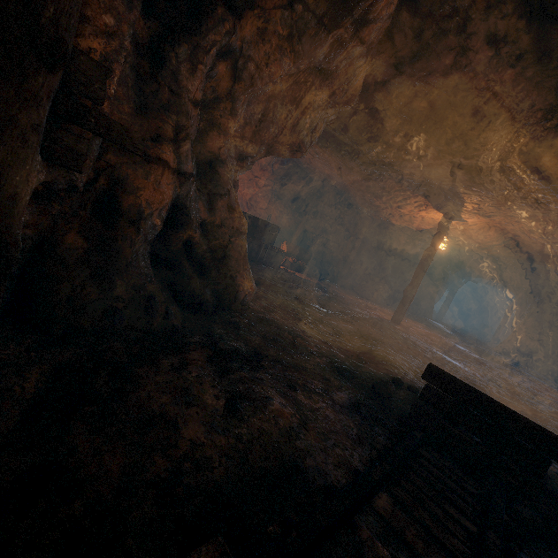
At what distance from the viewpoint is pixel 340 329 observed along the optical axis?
21.9 feet

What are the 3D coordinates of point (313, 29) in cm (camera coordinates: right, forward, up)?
(49, 402, 355)

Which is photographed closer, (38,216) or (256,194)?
(38,216)

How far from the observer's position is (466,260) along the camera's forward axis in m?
19.2

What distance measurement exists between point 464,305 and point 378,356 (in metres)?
27.1

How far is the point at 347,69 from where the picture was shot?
5103 millimetres

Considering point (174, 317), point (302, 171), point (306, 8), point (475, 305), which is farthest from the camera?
point (475, 305)

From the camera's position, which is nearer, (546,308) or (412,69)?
(412,69)

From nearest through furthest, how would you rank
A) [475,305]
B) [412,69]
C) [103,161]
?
[103,161] → [412,69] → [475,305]

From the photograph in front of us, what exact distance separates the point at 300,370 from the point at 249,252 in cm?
894

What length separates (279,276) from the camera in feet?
33.8

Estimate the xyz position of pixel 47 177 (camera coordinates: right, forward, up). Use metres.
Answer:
(-1.87, 2.27, 0.82)

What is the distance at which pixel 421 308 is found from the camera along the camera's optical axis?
20541mm

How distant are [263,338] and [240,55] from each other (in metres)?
3.96

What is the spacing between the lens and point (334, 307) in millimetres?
9106

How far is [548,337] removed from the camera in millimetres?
16603

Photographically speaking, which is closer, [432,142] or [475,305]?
[432,142]

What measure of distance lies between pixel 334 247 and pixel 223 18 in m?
14.4

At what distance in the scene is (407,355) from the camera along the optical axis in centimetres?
665

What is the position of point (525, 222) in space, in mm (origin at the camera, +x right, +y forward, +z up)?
(8945, 10290, 2047)

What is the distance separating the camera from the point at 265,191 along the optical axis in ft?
53.1

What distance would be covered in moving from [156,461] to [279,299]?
529cm

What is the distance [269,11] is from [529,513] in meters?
5.94
